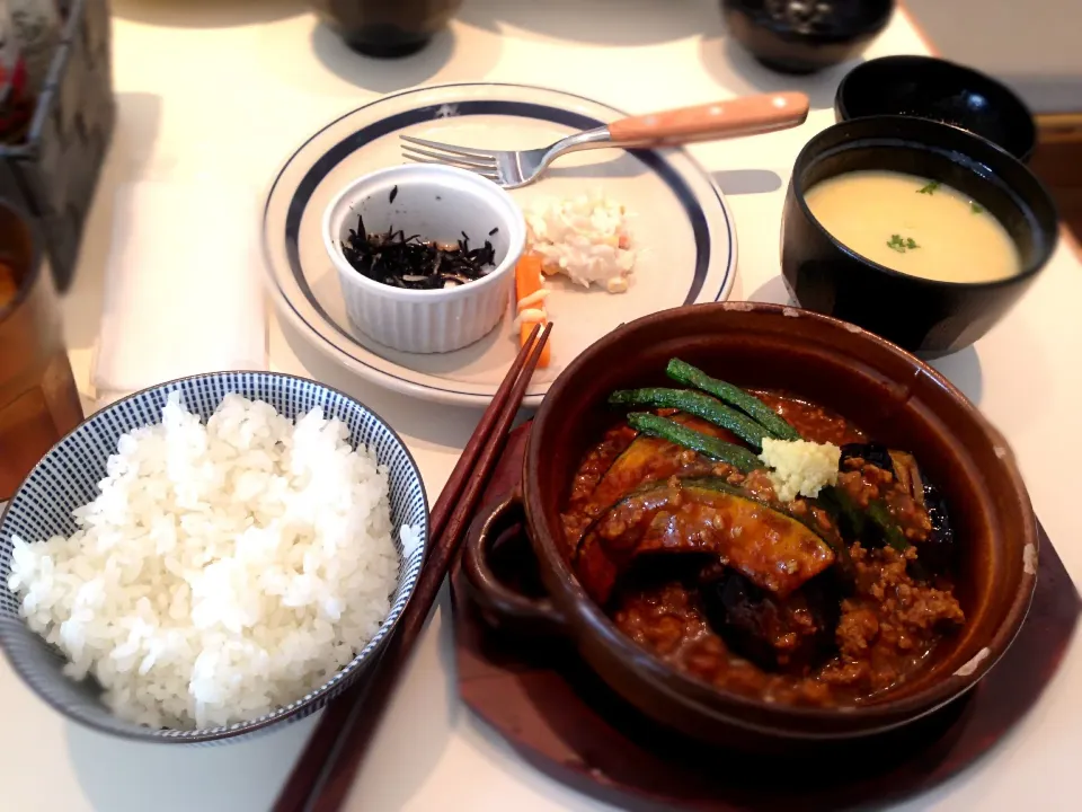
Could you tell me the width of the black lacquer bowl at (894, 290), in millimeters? ~113mm
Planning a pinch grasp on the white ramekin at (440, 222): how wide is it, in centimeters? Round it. ~8cm
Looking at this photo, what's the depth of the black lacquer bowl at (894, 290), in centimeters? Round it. ~50cm
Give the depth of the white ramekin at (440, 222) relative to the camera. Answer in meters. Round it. ~0.59m
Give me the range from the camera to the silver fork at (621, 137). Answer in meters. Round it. ~0.64m
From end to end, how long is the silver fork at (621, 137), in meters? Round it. ~0.20m
